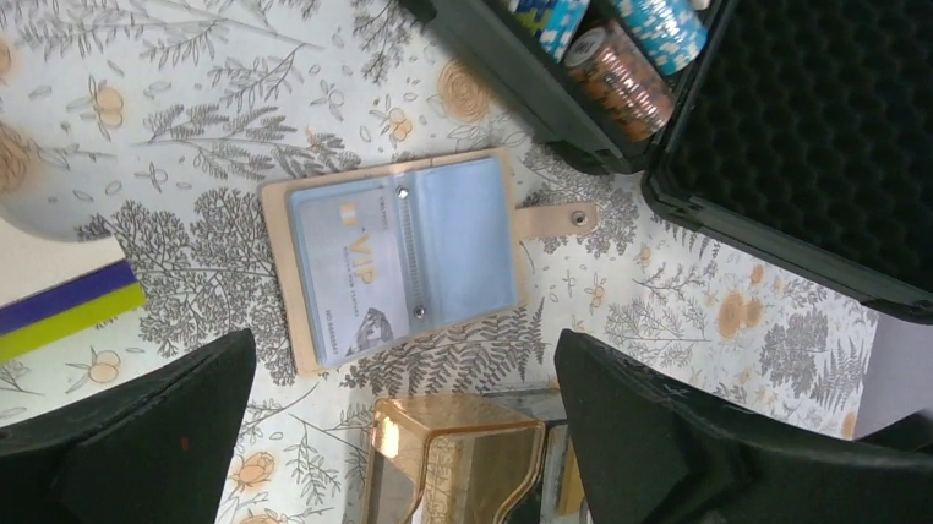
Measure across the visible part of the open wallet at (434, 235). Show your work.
True size ≈ 10.0 cm
Endpoints: (419, 160), (453, 324)
Apparent size = √((453 - 419)² + (324 - 160)²) = 167 px
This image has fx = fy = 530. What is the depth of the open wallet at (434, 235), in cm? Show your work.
Distance = focal length × true size / apparent size = 530 × 10.0 / 167 = 31.7 cm
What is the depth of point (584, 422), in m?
0.127
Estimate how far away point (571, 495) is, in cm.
40.8
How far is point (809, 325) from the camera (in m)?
0.602
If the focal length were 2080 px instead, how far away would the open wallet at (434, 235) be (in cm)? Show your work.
Distance = focal length × true size / apparent size = 2080 × 10.0 / 167 = 124.6 cm
